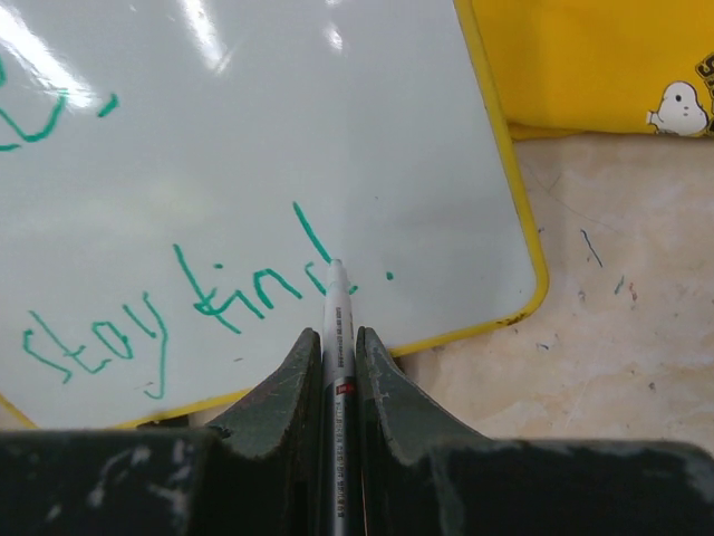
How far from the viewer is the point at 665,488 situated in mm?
31

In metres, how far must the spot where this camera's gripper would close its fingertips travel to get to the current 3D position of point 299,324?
0.114

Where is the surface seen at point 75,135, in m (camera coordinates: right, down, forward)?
(-0.125, -0.059, 0.212)

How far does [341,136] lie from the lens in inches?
7.93

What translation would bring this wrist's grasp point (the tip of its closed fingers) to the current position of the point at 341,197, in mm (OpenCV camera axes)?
(-3, -53, 68)

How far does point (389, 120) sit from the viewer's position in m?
0.196

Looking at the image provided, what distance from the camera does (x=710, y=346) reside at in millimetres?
233

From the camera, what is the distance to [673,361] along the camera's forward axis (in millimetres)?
237

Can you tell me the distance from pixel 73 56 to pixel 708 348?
315 millimetres

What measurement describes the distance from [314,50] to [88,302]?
0.606ft

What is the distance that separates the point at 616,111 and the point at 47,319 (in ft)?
1.109

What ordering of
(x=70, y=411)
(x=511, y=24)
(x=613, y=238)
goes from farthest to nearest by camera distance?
(x=70, y=411)
(x=511, y=24)
(x=613, y=238)

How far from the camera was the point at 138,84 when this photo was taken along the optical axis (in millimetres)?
197

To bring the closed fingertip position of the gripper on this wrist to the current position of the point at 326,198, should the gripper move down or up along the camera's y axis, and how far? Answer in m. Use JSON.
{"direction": "up", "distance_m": 0.053}

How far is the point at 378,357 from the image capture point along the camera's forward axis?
0.116 metres

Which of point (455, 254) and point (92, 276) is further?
point (92, 276)

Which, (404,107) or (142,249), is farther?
(142,249)

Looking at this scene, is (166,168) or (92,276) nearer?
(166,168)

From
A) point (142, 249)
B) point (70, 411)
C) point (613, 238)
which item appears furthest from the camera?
point (70, 411)

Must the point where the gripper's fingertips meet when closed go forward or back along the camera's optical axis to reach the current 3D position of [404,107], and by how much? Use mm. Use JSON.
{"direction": "forward", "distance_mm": 43}

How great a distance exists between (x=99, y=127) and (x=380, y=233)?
13.2 cm

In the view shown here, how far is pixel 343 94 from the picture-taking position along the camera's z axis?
0.192 metres

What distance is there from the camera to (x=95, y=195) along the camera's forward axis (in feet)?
0.749

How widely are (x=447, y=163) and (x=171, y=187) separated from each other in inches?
4.94

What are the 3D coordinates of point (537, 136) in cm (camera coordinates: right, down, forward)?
(11.2, -8.1, 29.9)

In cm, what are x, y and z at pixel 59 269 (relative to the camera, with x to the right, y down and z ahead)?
(-15.8, 0.1, 25.4)

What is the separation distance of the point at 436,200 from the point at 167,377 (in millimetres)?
194
